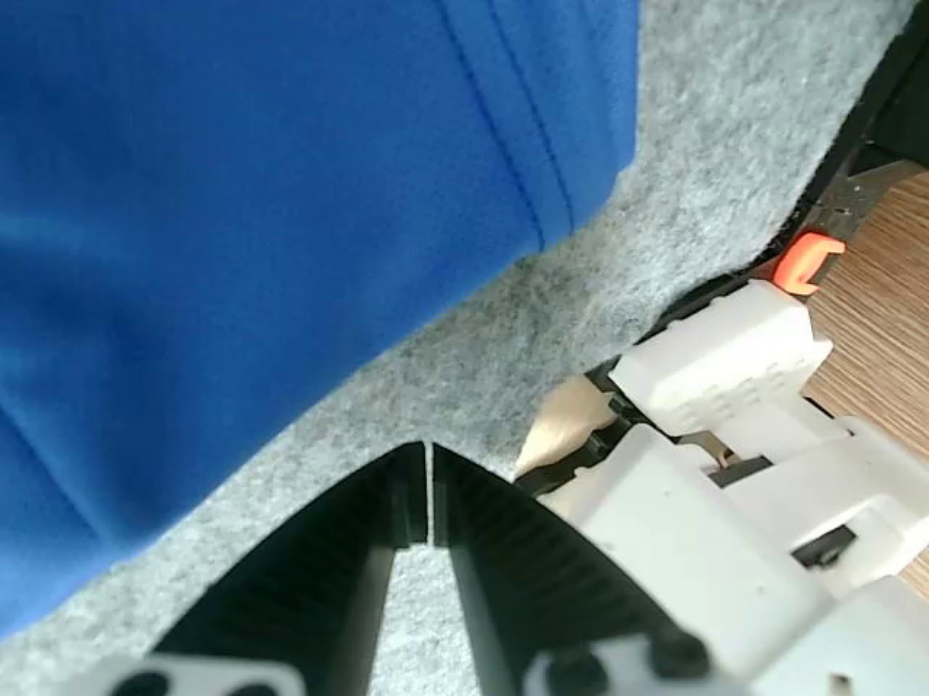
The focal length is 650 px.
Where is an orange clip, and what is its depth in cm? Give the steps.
Position in the image: (809, 260)
Edge pixels: (786, 292), (824, 236)
Span in pixels = √((824 − 786)² + (292 − 236)²) = 68 px
Real span ≈ 1.8 cm
Depth = focal length × real span / span in pixels = 650 × 1.8 / 68 = 17.2 cm
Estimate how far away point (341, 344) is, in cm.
11.3
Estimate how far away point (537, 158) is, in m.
0.110
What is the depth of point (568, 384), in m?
0.177
